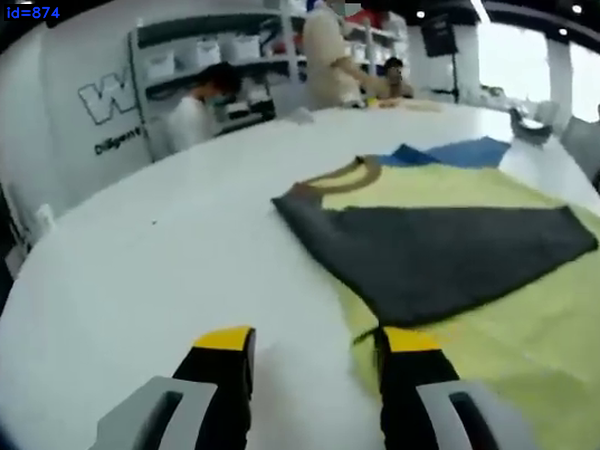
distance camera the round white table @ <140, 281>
about 197 mm

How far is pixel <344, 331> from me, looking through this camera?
about 131 mm

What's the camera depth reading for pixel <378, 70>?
about 3037 mm

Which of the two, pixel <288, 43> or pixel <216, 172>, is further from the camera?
pixel <288, 43>

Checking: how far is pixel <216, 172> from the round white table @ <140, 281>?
about 297 mm

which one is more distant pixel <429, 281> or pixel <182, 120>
pixel <182, 120>

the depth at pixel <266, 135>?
about 690 mm

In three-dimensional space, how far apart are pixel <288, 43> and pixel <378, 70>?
about 1870 mm

